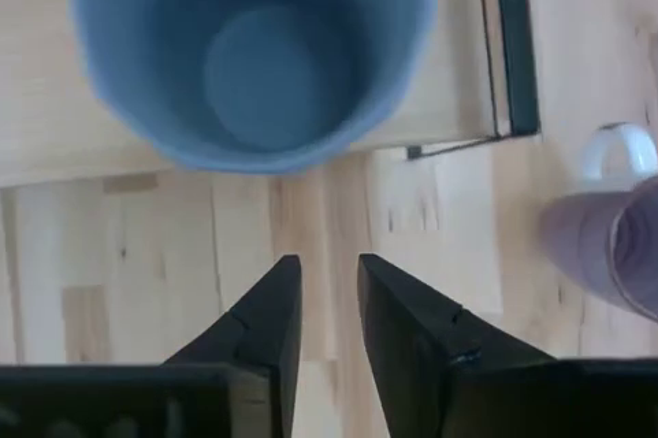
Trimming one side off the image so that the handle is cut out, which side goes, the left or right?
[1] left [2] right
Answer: [2]
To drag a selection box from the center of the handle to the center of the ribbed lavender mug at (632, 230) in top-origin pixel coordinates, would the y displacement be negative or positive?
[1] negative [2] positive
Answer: [2]
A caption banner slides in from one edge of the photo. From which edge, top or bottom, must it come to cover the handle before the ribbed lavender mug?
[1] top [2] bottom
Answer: [1]
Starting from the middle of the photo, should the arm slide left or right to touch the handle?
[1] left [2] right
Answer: [2]
